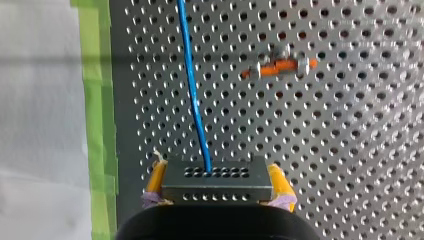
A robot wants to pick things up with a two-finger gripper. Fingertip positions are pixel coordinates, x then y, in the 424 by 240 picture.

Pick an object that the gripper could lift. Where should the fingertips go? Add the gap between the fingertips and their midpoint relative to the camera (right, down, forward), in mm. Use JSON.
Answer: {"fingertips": [[277, 39], [280, 89]], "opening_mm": 31, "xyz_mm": [42, -41, 193]}

